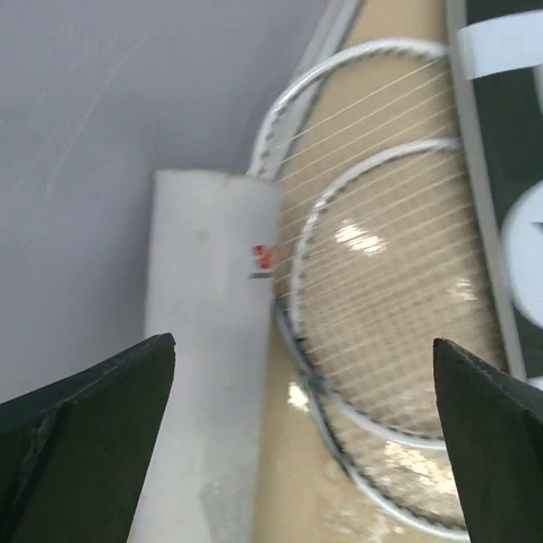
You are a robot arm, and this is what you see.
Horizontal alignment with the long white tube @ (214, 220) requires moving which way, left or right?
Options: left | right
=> left
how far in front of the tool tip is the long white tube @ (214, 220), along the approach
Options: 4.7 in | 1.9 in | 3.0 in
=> 3.0 in
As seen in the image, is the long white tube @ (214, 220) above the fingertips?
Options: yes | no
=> yes
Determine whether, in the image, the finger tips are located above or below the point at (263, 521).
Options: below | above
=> above
